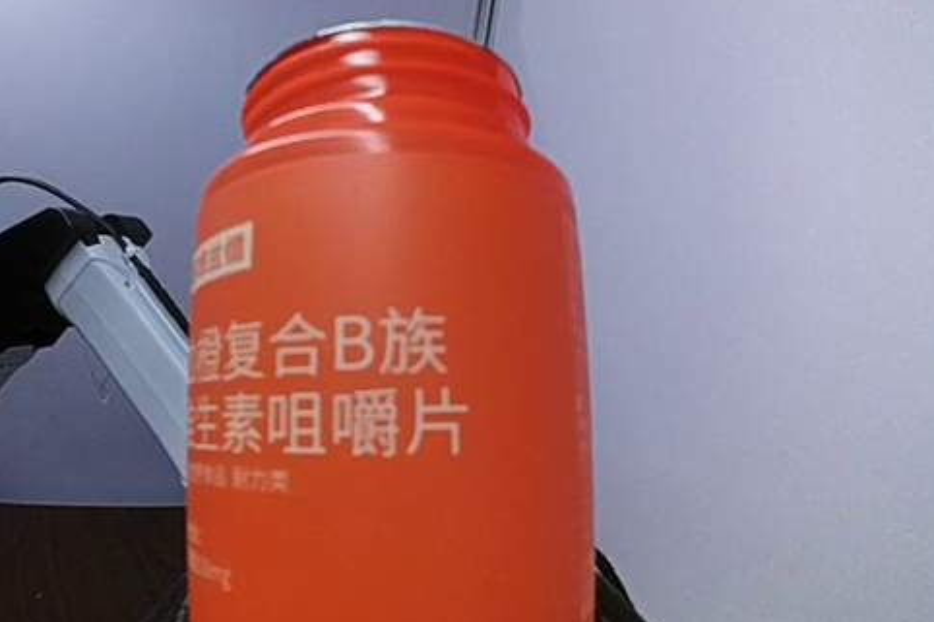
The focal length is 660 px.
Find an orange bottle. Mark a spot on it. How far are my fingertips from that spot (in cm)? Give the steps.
Where the fingertips would meet: pixel (390, 607), depth ≈ 9.2 cm
Orange bottle: pixel (394, 516), depth ≈ 5.8 cm
Forward = object depth − fingertip depth = 5.8 − 9.2 = -3.4 cm
Right of the fingertips ≈ 0.0 cm
Down from the fingertips ≈ -3.0 cm
Distance = √(forward² + right² + down²) = √((-3.4)² + 0.0² + (-3.0)²) = 4.5 cm
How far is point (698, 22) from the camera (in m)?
0.729
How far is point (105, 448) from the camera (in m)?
0.813
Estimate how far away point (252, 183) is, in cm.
7.3
